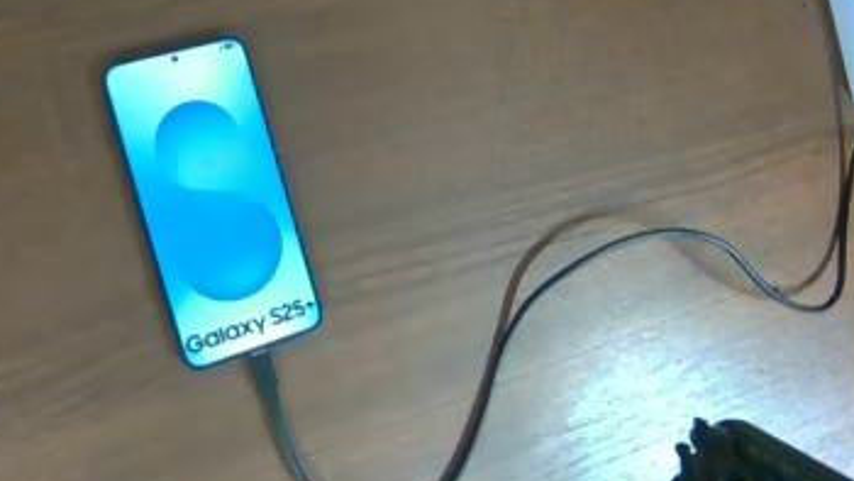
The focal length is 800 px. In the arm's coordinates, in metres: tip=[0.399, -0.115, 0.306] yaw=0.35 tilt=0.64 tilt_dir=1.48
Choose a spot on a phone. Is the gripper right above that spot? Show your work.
Phone: at (228, 255)
Going straight down, the gripper lands at: (138, 312)
Offset right in the image ≈ 0.043 m
Offset up in the image ≈ 0.029 m
Image right, in the arm's axes = (cos(yaw), sin(yaw)) = (cos(0.35), sin(0.35)) = (0.939, 0.343)
Image up, in the arm's axes = (-sin(yaw), cos(yaw)) = (-0.343, 0.939)
Move = offset right · image right + offset up · image up = 0.043 · (0.939, 0.343) + 0.029 · (-0.343, 0.939) = (0.030, 0.042) m
Target = tip + move = (0.399, -0.115) + (0.030, 0.042) = (0.429, -0.073) m
Distance to move = √(0.030² + 0.042²) = 0.052 m
Lined up (within 0.02 m)? 0.052 ≥ 0.02, so no
